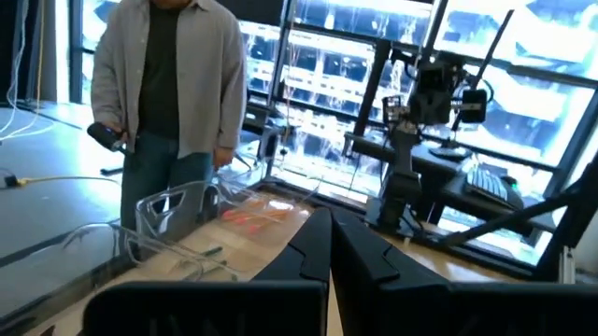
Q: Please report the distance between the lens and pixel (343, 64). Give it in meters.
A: 3.334 m
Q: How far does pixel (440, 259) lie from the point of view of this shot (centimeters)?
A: 71.2 cm
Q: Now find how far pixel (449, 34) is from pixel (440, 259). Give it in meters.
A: 3.106 m
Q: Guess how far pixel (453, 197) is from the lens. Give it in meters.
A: 1.065 m
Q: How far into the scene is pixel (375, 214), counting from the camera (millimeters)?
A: 838 mm
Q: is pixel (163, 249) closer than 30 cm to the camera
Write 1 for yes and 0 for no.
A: 0
